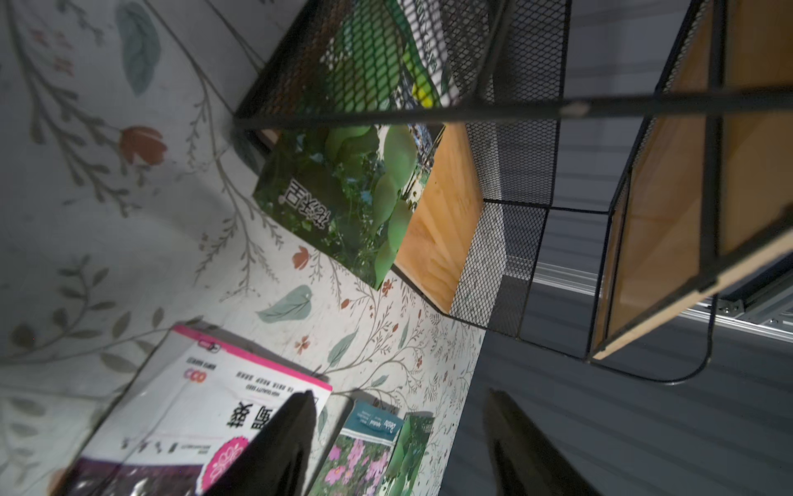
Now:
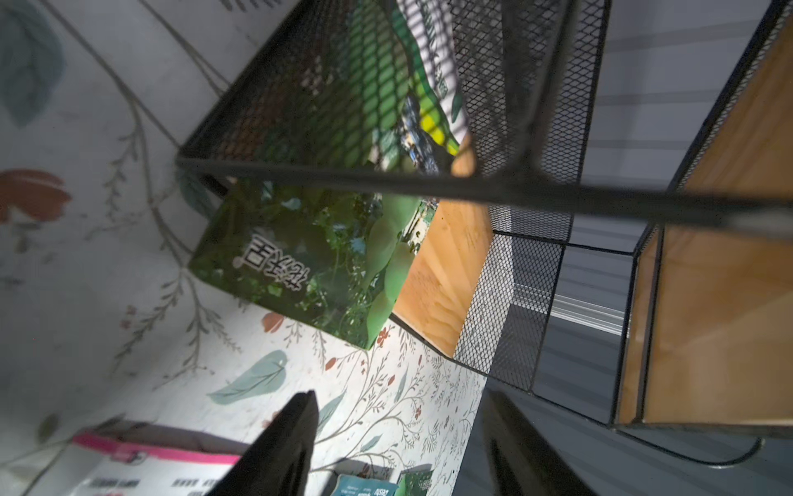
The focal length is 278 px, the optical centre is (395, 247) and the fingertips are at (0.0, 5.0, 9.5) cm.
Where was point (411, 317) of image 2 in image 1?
[411, 269]
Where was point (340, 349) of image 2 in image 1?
[352, 292]
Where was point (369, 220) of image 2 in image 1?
[374, 176]
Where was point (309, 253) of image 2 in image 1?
[330, 199]
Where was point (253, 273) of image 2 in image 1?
[291, 209]
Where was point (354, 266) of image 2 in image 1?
[364, 214]
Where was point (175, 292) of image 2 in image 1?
[232, 227]
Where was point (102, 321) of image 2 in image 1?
[187, 243]
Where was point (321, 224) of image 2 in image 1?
[338, 176]
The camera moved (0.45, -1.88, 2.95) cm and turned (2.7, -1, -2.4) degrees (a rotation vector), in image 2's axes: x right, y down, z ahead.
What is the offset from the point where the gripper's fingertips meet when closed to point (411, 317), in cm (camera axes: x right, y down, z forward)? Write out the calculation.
Match in image 1: (411, 269)
Lens distortion: small, but non-square pixels can throw off triangulation
Depth by eye ≈ 20.3 cm
Right of the camera ≈ 1.2 cm
Down from the camera ≈ 4.8 cm
From the fingertips = (right, down, depth) - fingertips = (1.2, 4.8, 20.3) - (0.0, 5.0, 9.5) = (1.2, -0.2, 10.8) cm
Would closing now pinch that exact spot? no
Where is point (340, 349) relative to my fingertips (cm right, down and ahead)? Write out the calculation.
Match in image 1: (352, 292)
Lens distortion: small
Corrected for the turn = (352, 292) rotated by (-2.7, 1, 2.4) degrees = (354, 304)
Shift in y = 304 - 349 = -45 px
Pixels from centre = 304 - 247 = 57 px
Depth = (focal length · move down - pixels from centre · move ahead) / shift = (278 · (-1.88) - 57 · 2.95) / (-45) = (-522.64 - 168.15) / (-45) = -690.79 / (-45) = 15.4 cm
Right of the camera ≈ -3.1 cm
Down from the camera ≈ 5.3 cm
From the fingertips = (right, down, depth) - fingertips = (-3.1, 5.3, 15.4) - (0.0, 5.0, 9.5) = (-3.1, 0.3, 5.9) cm
Would closing now pinch that exact spot? no
